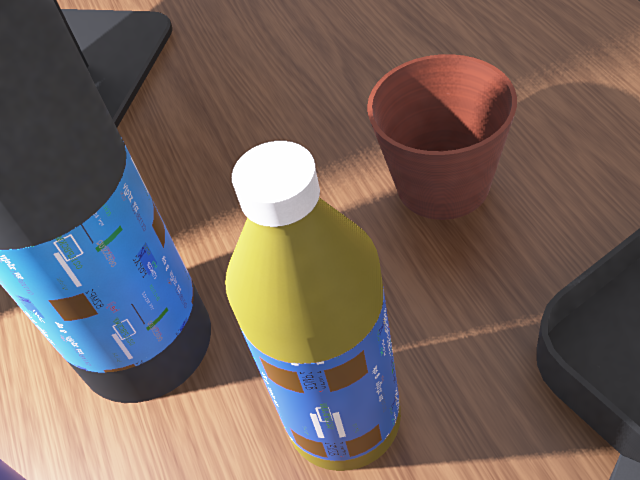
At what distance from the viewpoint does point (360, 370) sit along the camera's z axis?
12.82 inches

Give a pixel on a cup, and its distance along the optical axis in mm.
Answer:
(442,121), 516 mm

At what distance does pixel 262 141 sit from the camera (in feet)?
1.878

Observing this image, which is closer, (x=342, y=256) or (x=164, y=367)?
(x=342, y=256)

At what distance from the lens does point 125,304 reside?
1.241 feet

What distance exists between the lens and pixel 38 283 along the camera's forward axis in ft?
1.139

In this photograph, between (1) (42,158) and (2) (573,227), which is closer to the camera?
(1) (42,158)

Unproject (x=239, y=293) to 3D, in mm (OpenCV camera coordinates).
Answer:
(-33, 22, 298)

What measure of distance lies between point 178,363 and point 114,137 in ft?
0.509

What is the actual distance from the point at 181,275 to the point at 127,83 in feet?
0.889

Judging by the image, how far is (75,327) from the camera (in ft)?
1.240

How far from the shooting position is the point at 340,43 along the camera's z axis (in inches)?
24.93

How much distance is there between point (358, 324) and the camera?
300 millimetres

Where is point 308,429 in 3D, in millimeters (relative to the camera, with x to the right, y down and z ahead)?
(-6, 94, 364)

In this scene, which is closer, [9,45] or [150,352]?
[9,45]

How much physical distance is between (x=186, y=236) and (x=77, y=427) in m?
0.150

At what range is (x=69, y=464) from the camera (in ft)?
1.406

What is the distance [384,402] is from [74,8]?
55.2 cm
